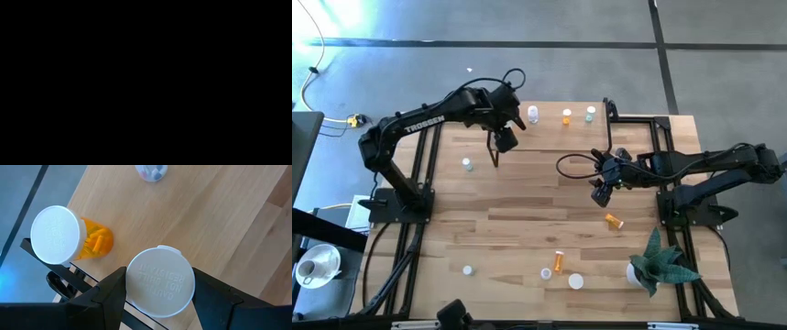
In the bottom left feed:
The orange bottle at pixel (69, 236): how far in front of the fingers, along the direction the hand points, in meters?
0.006 m
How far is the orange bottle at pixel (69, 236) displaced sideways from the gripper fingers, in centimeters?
left by 6.6 cm
